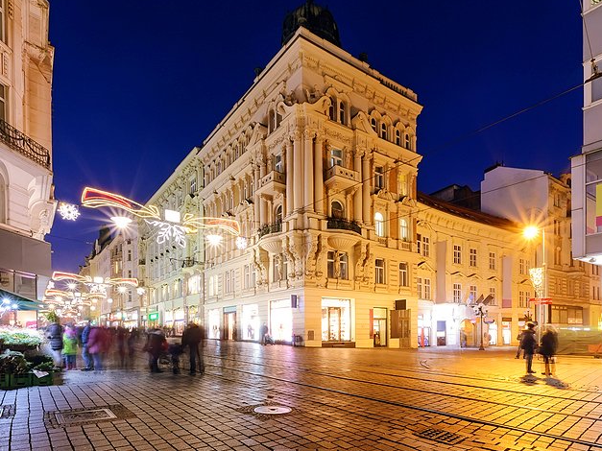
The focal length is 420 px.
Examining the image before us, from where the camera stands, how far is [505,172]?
4709 cm

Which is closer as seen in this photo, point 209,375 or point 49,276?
point 209,375

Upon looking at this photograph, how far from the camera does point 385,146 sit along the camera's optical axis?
3344 centimetres

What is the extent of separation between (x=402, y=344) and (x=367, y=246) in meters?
8.70

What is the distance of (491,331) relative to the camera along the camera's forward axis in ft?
135

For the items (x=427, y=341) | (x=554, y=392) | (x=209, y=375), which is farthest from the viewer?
(x=427, y=341)

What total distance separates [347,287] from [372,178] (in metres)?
8.53

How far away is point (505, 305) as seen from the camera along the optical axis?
1665 inches

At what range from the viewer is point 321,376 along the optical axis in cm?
1324

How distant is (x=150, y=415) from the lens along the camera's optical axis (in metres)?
7.68

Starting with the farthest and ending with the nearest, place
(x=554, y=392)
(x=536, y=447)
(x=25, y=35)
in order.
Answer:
(x=25, y=35), (x=554, y=392), (x=536, y=447)

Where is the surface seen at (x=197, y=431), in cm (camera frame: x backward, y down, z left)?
(-666, 326, 164)

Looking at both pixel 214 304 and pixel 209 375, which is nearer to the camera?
pixel 209 375

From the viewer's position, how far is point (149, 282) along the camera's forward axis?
6263cm

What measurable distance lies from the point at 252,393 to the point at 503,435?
217 inches

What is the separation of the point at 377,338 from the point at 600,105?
2129 cm

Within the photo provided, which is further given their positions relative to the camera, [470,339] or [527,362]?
[470,339]

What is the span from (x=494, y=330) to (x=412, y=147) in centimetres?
2039

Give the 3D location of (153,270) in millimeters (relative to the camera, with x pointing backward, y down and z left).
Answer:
(-61340, 6493, 21591)

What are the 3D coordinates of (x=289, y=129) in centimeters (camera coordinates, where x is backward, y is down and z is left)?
(-2903, -670, 80)

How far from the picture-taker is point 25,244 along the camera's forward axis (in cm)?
1771

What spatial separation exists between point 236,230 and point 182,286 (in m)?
33.1

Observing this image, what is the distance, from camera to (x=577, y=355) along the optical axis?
22.4 meters
